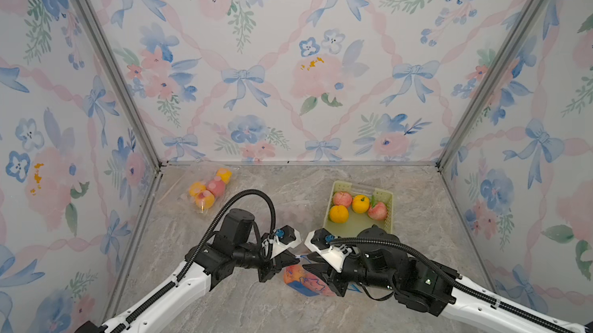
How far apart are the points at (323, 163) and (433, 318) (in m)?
0.675
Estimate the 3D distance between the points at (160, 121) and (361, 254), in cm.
91.2
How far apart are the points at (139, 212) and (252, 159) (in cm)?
48.5
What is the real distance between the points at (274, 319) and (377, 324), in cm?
28.9
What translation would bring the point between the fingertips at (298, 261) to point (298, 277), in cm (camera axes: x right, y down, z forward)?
0.2, 5.2, 4.5
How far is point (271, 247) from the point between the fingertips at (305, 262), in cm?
9.5
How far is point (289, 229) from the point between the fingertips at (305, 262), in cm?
9.5
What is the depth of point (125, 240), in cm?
104.5
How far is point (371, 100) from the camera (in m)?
1.047
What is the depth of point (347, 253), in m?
0.572
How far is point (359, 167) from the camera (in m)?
1.217
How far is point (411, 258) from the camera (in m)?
0.549
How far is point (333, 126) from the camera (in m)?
1.128
